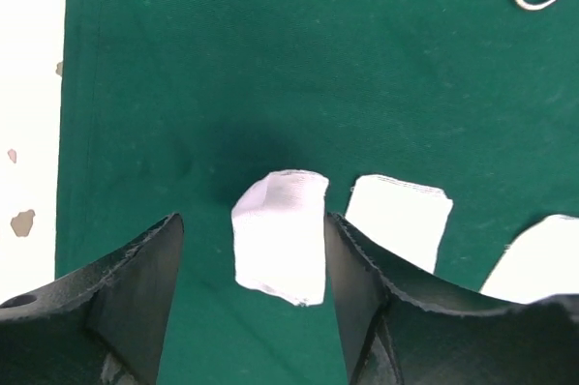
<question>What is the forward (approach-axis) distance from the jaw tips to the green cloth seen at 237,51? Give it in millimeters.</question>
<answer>Roughly 64 millimeters.</answer>
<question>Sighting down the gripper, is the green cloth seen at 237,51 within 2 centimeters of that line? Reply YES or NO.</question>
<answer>NO.</answer>
